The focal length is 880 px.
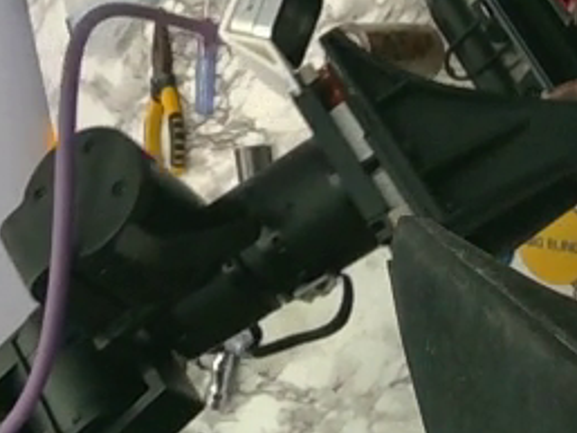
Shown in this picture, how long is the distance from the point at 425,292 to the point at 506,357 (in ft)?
0.104

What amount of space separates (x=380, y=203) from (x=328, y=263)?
0.141 ft

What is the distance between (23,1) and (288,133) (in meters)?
0.602

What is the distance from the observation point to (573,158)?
1.126 feet

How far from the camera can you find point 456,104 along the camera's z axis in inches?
14.12

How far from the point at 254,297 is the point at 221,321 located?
0.019 meters

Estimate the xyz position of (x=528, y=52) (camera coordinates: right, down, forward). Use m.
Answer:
(0.124, -0.086, 0.473)

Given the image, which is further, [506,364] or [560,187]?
[560,187]

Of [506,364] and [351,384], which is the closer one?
[506,364]

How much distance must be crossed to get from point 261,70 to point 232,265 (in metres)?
0.093

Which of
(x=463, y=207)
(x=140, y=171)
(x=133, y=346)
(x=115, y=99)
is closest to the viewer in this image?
(x=140, y=171)

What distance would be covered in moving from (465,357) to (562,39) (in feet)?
1.280

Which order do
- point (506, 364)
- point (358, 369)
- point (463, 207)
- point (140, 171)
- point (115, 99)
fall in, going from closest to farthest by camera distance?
point (506, 364)
point (140, 171)
point (463, 207)
point (358, 369)
point (115, 99)

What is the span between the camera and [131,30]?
883mm

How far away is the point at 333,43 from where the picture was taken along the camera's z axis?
1.220 feet

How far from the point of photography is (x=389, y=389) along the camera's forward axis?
64.8 centimetres

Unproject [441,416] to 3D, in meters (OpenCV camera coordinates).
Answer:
(0.021, 0.028, 0.131)

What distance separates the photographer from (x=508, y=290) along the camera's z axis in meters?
0.113

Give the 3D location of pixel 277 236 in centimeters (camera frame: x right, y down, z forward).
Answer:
(-0.5, 0.8, 37.0)

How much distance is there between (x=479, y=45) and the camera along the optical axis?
0.535m

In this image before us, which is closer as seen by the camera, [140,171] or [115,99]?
[140,171]

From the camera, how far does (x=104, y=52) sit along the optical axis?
926 millimetres

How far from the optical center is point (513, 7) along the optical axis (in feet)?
1.587
